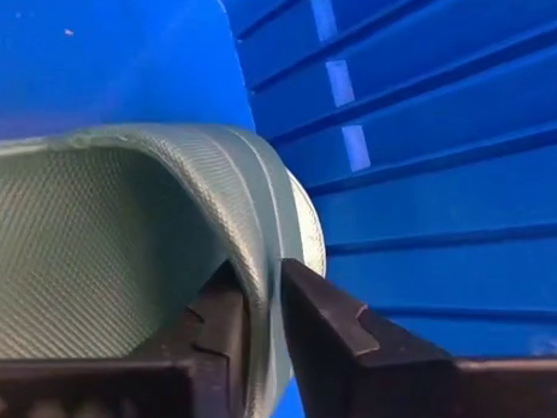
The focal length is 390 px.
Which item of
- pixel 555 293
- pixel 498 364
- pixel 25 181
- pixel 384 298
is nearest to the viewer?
pixel 498 364

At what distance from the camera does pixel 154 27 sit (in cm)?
17.5

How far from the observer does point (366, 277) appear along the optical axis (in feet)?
0.602

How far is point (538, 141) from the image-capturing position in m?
0.136

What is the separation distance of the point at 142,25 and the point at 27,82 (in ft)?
0.202

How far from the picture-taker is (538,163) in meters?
0.137

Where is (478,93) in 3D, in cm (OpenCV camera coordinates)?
(7.0, -4.1, 14.5)

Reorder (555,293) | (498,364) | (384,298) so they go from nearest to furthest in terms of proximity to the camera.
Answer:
(498,364)
(555,293)
(384,298)

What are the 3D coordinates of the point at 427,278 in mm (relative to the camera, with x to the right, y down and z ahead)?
(60, 28, 166)

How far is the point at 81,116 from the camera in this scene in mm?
143

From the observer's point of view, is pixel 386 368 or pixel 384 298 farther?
pixel 384 298

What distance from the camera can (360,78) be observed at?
0.170 metres

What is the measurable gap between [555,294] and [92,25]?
0.198 meters

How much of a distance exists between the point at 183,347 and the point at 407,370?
33mm

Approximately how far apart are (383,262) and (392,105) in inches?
2.61

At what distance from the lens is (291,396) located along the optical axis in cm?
19.4

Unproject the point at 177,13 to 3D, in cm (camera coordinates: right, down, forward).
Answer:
(-5.0, -9.6, 18.6)

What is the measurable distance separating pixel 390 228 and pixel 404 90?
2.21 inches

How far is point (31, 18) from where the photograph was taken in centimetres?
13.5

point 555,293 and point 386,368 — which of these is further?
point 555,293

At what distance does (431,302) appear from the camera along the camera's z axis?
0.166 metres

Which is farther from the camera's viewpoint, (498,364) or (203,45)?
(203,45)

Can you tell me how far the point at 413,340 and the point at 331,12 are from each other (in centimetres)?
15.3
